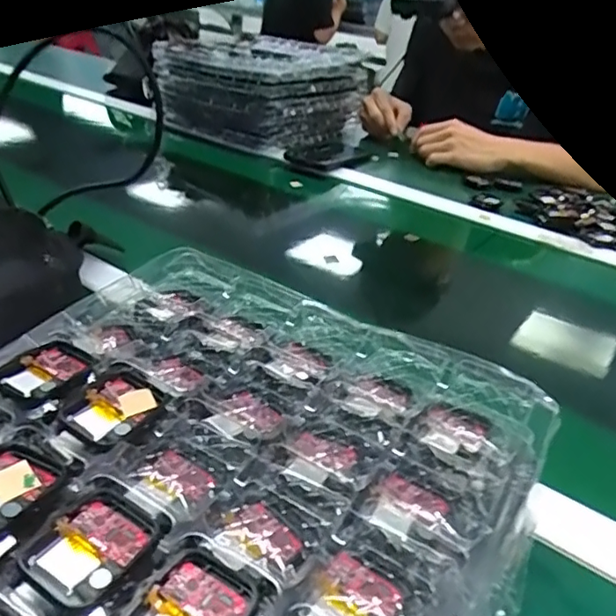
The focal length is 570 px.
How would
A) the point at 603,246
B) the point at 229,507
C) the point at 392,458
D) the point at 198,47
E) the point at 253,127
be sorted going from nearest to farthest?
the point at 229,507 < the point at 392,458 < the point at 603,246 < the point at 253,127 < the point at 198,47

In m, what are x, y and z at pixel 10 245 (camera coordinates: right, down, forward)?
(-0.208, -0.044, 0.399)

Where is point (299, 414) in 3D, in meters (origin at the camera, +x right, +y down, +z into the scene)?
(-0.004, 0.054, 0.291)

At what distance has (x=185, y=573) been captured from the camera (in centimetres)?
20.7

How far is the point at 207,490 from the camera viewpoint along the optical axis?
25.0 cm

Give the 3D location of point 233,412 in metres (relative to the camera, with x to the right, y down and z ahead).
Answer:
(-0.038, 0.053, 0.291)

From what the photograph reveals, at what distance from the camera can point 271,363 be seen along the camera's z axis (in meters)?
0.33

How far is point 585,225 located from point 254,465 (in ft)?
2.06

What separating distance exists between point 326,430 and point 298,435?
14 mm

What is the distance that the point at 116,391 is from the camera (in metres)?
0.28

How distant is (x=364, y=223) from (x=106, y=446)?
0.99m

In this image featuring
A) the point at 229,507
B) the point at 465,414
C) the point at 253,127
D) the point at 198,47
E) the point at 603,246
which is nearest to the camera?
the point at 229,507

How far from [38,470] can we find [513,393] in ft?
0.77

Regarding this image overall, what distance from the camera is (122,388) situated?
0.941ft

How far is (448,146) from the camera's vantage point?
2.997ft

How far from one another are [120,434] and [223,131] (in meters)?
0.70

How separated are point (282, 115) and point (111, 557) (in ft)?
2.62

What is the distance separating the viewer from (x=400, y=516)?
0.815 ft

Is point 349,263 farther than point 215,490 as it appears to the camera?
Yes

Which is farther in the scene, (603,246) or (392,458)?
(603,246)

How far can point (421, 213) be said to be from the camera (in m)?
1.16

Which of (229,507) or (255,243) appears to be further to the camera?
(255,243)

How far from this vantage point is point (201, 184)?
3.248ft
